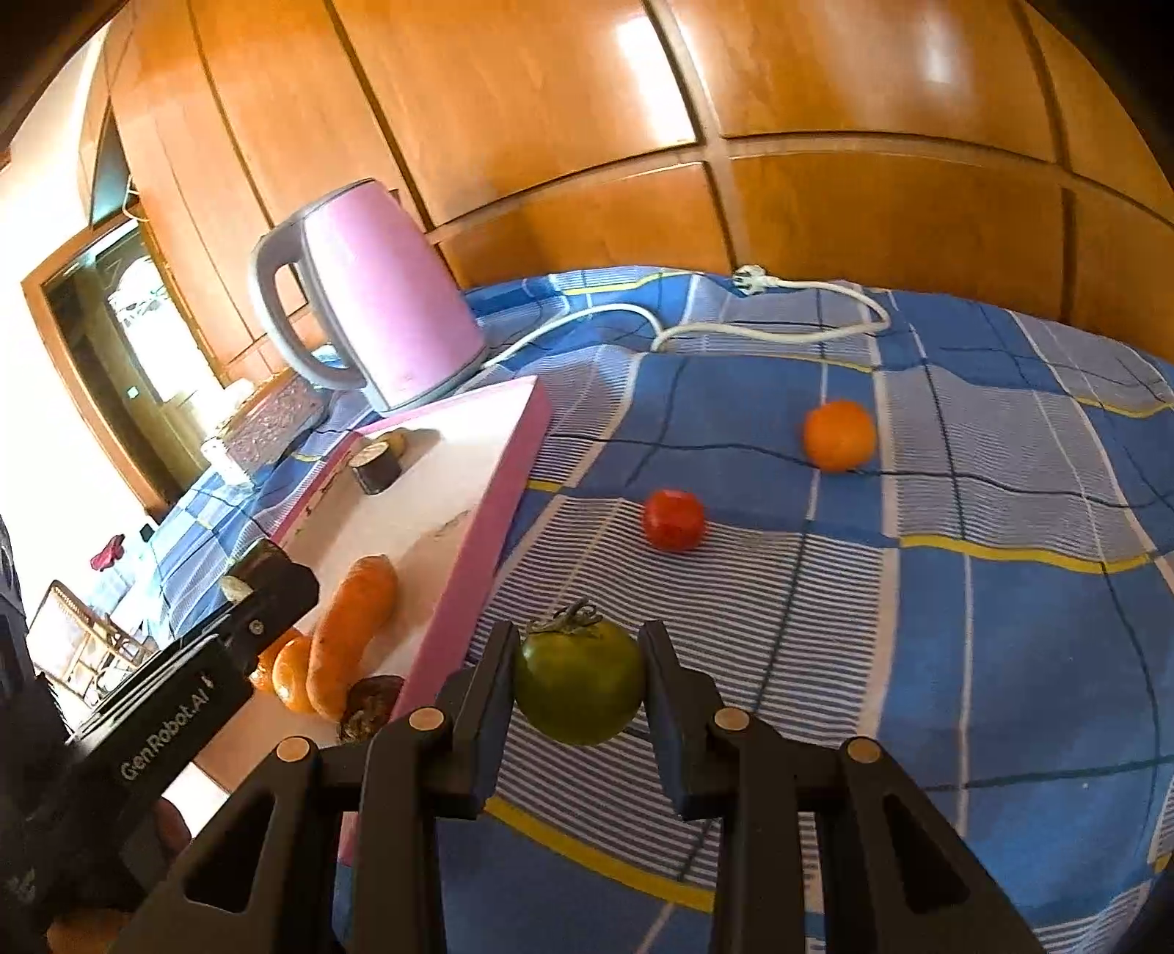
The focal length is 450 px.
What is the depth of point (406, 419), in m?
0.345
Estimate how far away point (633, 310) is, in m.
0.423
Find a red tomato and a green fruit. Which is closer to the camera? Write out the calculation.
Red tomato: pixel (674, 514), depth ≈ 19.0 cm
Green fruit: pixel (577, 667), depth ≈ 9.8 cm
Depths: 9.8 < 19.0
Answer: green fruit
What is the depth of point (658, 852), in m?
0.107
